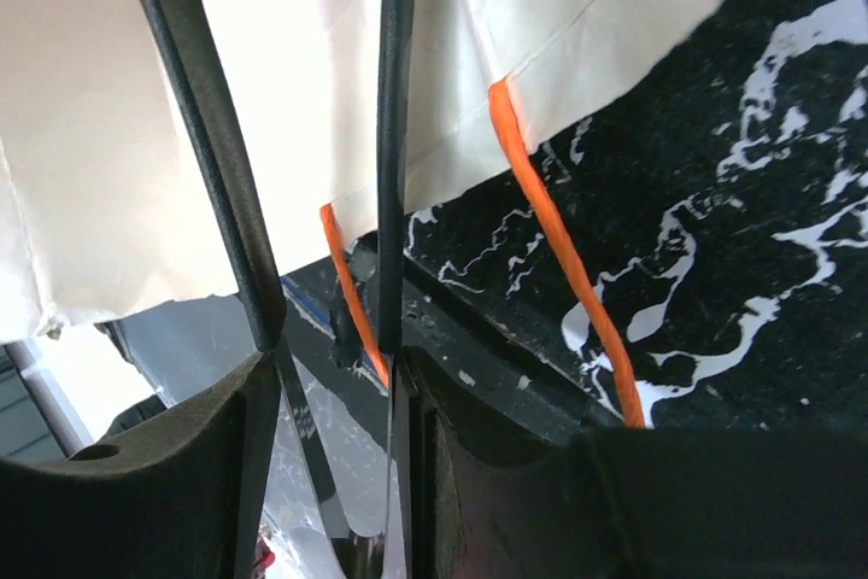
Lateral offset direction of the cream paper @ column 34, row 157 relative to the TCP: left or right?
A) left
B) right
A
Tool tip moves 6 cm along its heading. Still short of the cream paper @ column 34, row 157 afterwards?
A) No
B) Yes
A
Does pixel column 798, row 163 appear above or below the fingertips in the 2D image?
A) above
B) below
A
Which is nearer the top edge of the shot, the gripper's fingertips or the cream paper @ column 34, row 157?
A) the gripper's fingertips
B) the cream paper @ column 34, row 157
B
